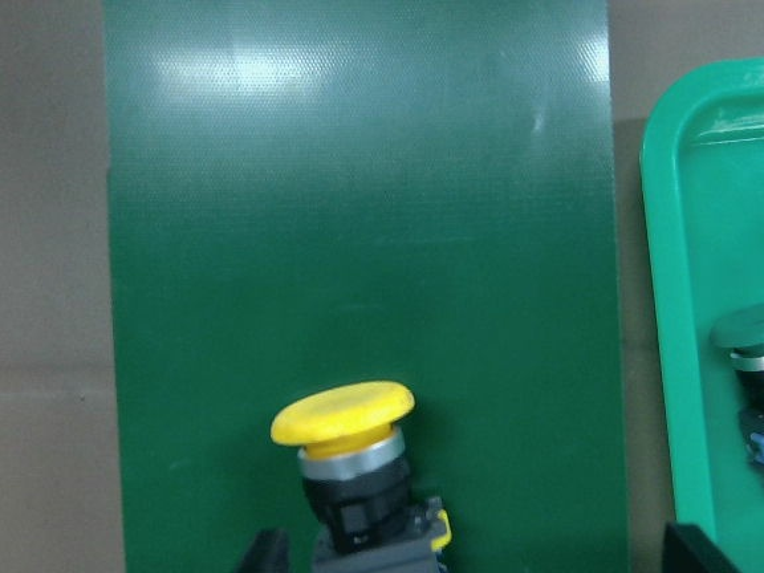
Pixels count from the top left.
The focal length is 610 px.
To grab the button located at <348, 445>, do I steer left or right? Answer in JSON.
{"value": "left"}
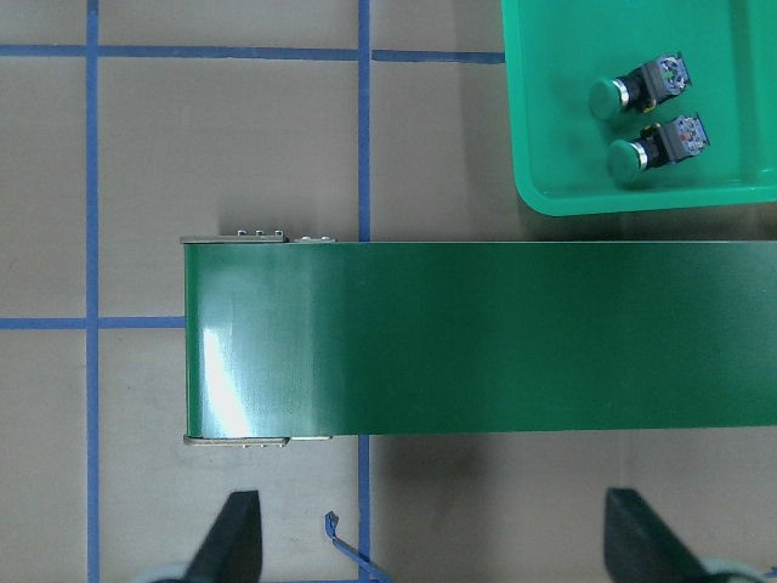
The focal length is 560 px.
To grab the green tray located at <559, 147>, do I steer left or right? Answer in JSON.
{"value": "right"}
